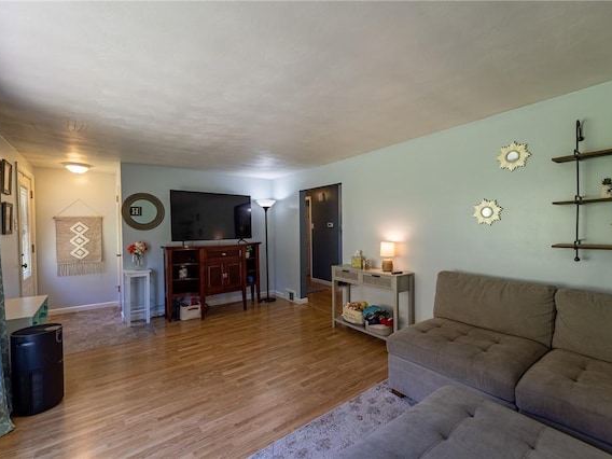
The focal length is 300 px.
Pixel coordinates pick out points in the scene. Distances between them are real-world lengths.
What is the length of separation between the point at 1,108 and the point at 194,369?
2.67 metres

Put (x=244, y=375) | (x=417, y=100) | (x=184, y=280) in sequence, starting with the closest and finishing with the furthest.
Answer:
(x=417, y=100)
(x=244, y=375)
(x=184, y=280)

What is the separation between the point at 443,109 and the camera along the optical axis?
2.46 metres

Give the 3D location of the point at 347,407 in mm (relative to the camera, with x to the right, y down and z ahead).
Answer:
(312, 1333, 2229)

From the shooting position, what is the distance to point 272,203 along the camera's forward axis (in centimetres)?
539

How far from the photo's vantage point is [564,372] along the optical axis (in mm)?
1718

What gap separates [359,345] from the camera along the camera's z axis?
133 inches

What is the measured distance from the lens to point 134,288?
4530 mm

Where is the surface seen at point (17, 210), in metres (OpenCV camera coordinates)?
(-3.37, -0.22, 3.57)

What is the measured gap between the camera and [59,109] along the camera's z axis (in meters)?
2.38

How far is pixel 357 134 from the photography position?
3.08 metres

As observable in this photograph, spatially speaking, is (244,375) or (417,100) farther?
(244,375)

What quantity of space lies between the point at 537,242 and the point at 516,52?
5.01ft

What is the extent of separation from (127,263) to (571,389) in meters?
4.97

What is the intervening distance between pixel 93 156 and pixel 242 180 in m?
2.25

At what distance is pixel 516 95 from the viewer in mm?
2211

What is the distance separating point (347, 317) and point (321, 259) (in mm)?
3270

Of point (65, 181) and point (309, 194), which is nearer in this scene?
point (65, 181)

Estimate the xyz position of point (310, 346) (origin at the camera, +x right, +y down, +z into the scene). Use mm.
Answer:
(58, 1321, 3376)

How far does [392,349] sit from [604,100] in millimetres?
2362

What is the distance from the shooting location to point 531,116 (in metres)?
2.41

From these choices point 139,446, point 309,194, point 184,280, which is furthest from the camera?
point 309,194

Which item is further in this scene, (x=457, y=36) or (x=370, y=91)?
(x=370, y=91)
